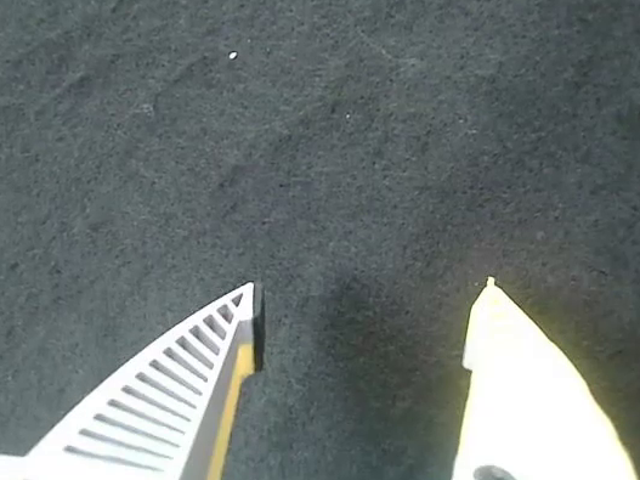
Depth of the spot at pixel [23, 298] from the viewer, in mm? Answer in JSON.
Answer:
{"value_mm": 163}
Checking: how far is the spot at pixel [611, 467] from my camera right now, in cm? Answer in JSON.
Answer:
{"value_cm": 7.9}
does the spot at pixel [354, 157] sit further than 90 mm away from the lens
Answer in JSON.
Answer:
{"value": true}
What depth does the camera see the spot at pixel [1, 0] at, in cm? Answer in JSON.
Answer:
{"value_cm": 17.4}
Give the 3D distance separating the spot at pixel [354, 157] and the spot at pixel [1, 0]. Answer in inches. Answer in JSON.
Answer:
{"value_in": 5.1}
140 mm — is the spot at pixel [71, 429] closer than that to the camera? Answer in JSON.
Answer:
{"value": true}
